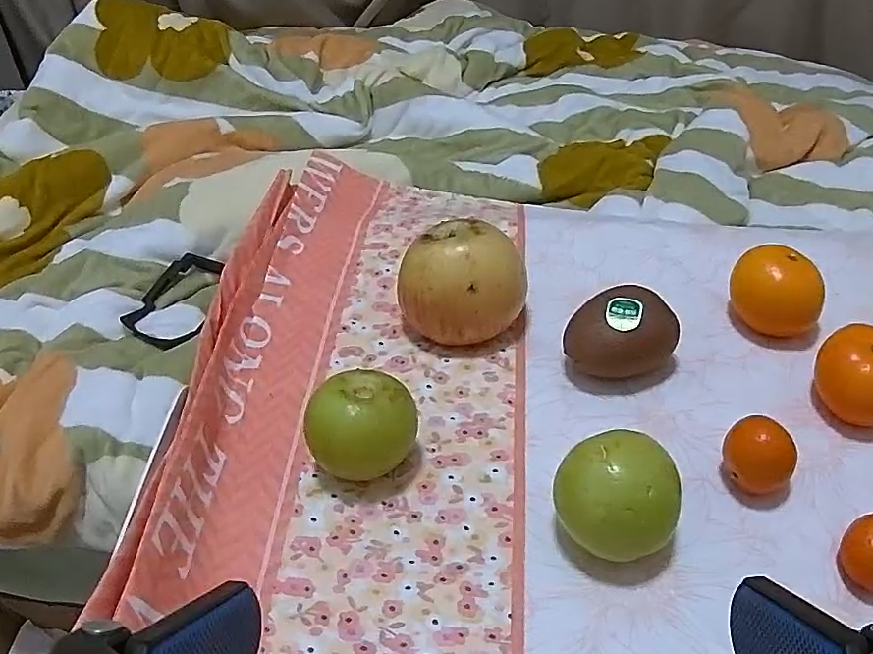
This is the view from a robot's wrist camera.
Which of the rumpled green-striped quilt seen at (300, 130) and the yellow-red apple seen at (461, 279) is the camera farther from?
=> rumpled green-striped quilt
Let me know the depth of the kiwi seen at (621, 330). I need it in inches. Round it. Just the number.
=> 15
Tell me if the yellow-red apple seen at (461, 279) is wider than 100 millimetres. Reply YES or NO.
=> NO
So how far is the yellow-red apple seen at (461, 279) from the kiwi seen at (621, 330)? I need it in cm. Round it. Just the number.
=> 9
